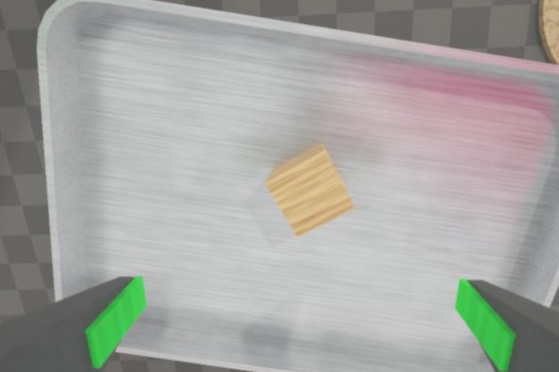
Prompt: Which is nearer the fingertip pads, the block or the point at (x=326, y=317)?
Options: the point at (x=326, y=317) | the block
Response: the block

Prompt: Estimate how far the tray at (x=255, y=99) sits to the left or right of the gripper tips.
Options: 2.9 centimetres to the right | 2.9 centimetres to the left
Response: 2.9 centimetres to the left

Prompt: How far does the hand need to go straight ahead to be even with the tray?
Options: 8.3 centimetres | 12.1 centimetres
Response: 12.1 centimetres

